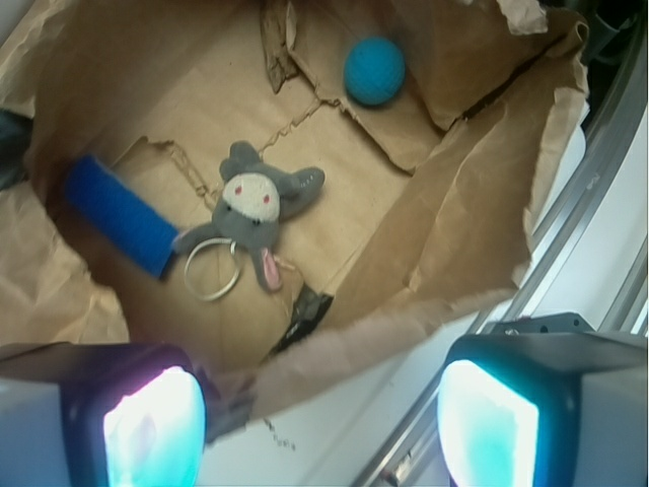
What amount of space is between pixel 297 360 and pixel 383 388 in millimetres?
153

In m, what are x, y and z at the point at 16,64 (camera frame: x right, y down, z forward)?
(-0.093, -0.059, 0.094)

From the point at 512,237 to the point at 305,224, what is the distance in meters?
0.139

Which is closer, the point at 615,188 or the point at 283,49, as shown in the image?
the point at 283,49

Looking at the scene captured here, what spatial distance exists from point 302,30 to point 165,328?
0.217 meters

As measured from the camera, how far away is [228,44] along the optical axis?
0.224 m

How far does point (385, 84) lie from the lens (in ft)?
0.678

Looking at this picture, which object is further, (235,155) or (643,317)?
(643,317)

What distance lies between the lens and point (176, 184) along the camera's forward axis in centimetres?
21.1

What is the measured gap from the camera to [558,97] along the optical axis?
0.387 feet

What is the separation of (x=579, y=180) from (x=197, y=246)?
11.45 inches

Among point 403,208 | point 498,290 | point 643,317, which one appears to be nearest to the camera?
point 498,290

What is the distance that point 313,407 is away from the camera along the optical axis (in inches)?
8.48

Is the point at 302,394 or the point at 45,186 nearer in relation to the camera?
the point at 302,394

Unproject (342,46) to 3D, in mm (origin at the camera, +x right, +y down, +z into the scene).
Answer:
(24, -143, 231)

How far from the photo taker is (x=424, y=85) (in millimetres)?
209

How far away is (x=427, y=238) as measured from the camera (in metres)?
0.157

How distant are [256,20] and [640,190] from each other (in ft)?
1.135

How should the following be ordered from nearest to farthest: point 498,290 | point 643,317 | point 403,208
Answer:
point 498,290, point 403,208, point 643,317

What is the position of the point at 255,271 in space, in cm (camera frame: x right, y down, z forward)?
(-3.1, 1.3, 19.2)

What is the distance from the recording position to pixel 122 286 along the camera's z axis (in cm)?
20.1

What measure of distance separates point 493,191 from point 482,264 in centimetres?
3.9

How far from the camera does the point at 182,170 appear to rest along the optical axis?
0.694 ft
